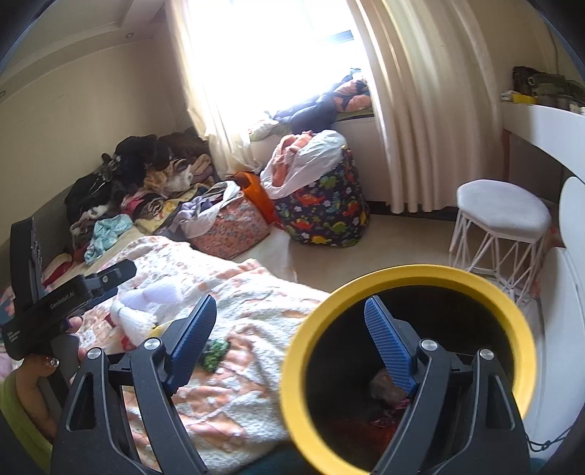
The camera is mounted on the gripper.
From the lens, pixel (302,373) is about 19 centimeters away.
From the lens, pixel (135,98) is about 165 centimeters away.
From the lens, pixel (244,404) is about 19 centimeters away.
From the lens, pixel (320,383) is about 20 centimeters away.
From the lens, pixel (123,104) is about 157 centimeters away.
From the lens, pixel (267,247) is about 143 centimeters away.
